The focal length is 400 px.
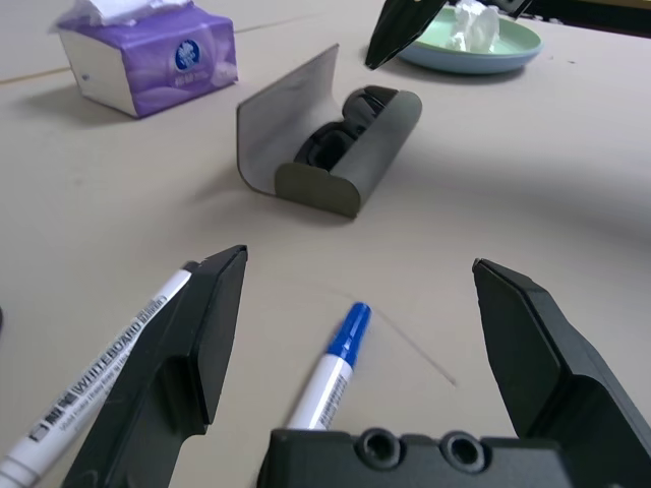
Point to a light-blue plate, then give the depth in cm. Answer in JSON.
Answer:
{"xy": [474, 63], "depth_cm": 42.1}

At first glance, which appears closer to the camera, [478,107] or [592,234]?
[592,234]

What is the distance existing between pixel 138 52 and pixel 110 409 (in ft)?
1.033

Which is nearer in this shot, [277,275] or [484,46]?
[277,275]

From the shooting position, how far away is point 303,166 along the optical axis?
0.759 ft

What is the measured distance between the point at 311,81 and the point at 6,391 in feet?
0.859

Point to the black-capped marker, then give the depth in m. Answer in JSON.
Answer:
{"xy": [98, 381], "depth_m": 0.150}

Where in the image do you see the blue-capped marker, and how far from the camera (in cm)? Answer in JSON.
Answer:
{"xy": [334, 371], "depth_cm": 16.0}

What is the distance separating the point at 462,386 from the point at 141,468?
5.20 inches

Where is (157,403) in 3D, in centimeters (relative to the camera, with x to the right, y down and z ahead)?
(-3.1, 2.9, 7.4)

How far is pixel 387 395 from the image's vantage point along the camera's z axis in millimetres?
161

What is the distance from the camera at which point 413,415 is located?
155 mm

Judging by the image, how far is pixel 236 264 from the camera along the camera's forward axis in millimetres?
115

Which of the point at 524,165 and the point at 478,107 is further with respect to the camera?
the point at 478,107

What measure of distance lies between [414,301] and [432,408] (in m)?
0.055

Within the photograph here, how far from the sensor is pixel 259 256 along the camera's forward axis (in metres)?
0.219

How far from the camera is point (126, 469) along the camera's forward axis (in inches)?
2.44

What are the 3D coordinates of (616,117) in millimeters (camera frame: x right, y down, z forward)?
(263, -117, 357)

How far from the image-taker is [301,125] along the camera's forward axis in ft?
1.030

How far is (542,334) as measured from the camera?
8.6 cm
